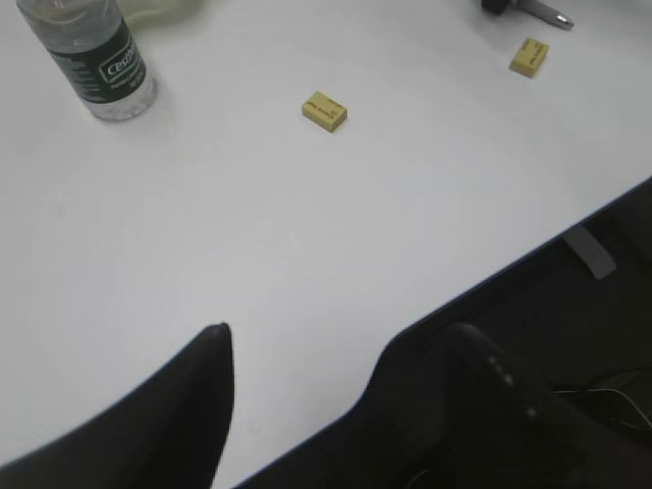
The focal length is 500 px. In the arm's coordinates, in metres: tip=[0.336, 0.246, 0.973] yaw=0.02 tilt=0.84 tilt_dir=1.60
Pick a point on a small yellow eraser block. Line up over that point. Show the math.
Small yellow eraser block: at (320, 109)
Where the gripper would land: (333, 471)
Error right in the image ~ -0.012 m
Error up in the image ~ 0.243 m
Image right, in the arm's axes = (cos(yaw), sin(yaw)) = (cos(0.02), sin(0.02)) = (1.000, 0.020)
Image up, in the arm's axes = (-sin(yaw), cos(yaw)) = (-0.020, 1.000)
Move = error right * image right + error up * image up = -0.012 * (1.000, 0.020) + 0.243 * (-0.020, 1.000) = (-0.017, 0.243) m
New position = tip + move = (0.336, 0.246) + (-0.017, 0.243) = (0.319, 0.489) m
Length of the move = sqrt((-0.017)**2 + 0.243**2) = 0.244 m
Lined up before moving (within 0.02 m)? 0.244 >= 0.02, so no
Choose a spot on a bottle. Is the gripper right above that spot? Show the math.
Bottle: at (85, 35)
Where the gripper would land: (333, 471)
Error right in the image ~ -0.168 m
Error up in the image ~ 0.243 m
Image right, in the arm's axes = (cos(yaw), sin(yaw)) = (cos(0.02), sin(0.02)) = (1.000, 0.020)
Image up, in the arm's axes = (-sin(yaw), cos(yaw)) = (-0.020, 1.000)
Move = error right * image right + error up * image up = -0.168 * (1.000, 0.020) + 0.243 * (-0.020, 1.000) = (-0.173, 0.240) m
New position = tip + move = (0.336, 0.246) + (-0.173, 0.240) = (0.163, 0.486) m
Length of the move = sqrt((-0.173)**2 + 0.240**2) = 0.296 m
Lined up (within 0.02 m)? 0.296 >= 0.02, so no
